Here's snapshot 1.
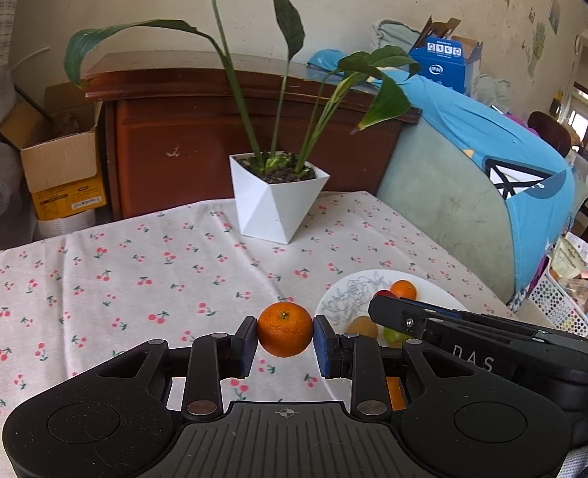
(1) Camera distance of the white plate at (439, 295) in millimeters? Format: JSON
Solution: {"answer_mm": 300}
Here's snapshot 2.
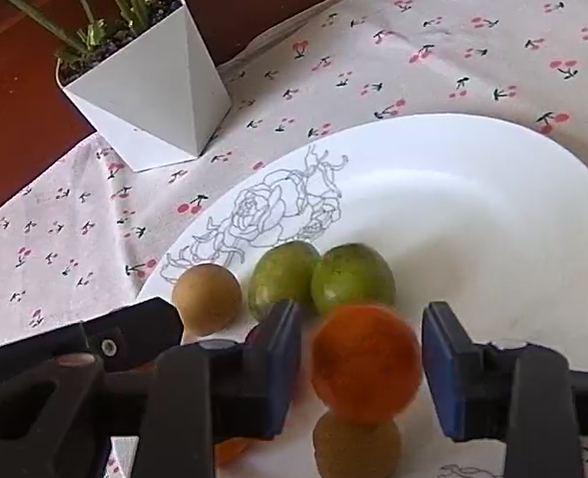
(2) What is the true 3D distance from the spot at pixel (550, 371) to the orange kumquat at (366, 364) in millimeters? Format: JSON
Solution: {"answer_mm": 54}
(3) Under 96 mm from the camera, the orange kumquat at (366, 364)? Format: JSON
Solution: {"answer": false}
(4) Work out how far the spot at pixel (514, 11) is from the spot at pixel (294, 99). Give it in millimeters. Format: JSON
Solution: {"answer_mm": 143}
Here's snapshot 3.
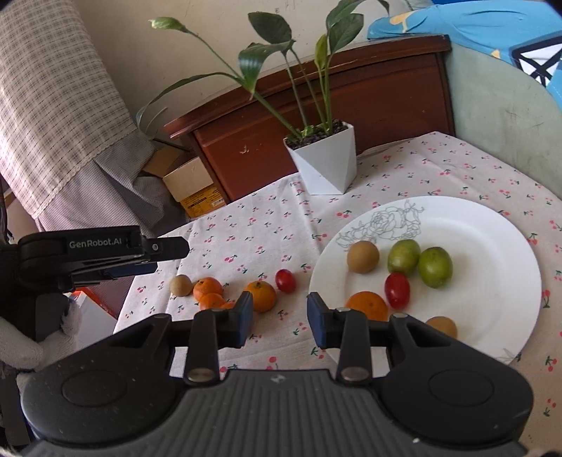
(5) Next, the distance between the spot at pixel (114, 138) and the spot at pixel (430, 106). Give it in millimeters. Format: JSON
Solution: {"answer_mm": 648}
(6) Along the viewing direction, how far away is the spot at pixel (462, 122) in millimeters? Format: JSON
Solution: {"answer_mm": 354}
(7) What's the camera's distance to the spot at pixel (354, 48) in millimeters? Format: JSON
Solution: {"answer_mm": 293}
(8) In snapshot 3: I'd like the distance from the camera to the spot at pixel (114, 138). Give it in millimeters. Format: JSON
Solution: {"answer_mm": 482}
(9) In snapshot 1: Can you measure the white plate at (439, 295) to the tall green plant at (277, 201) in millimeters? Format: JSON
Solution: {"answer_mm": 209}
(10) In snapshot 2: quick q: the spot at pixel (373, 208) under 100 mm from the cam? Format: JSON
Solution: {"answer": false}
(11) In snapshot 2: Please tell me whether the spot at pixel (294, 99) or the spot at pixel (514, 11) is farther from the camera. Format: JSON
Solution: {"answer": "spot at pixel (294, 99)"}
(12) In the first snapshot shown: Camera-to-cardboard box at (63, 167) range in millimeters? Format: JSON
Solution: {"answer_mm": 313}
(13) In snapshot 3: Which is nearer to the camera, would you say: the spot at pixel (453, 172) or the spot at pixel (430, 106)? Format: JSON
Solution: {"answer": "spot at pixel (453, 172)"}
